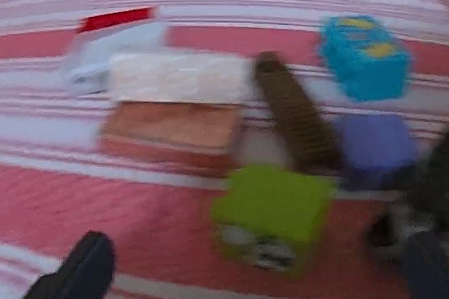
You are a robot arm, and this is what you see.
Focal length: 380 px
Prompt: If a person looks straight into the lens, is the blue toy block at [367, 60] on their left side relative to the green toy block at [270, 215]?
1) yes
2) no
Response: 1)

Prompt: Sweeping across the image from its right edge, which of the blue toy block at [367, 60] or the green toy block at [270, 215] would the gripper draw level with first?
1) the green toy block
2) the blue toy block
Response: 2)

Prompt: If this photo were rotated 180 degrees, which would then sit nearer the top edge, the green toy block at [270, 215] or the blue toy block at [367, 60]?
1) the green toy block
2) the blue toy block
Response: 1)

